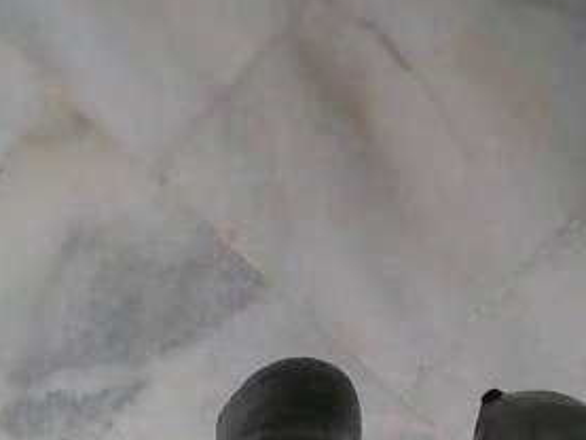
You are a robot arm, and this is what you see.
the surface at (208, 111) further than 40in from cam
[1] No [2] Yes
1
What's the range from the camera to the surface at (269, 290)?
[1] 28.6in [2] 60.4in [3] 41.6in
1
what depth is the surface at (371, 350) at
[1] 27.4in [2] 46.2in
1
